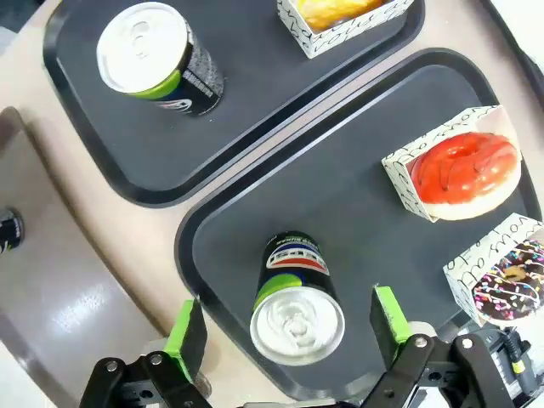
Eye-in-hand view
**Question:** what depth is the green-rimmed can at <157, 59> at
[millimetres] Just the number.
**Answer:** 134

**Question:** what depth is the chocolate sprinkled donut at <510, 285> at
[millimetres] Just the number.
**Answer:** 202

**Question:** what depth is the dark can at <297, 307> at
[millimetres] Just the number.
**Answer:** 156

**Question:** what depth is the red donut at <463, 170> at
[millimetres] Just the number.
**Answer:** 178

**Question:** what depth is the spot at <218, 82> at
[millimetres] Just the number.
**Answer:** 219

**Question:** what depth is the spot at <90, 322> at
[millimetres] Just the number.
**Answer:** 296

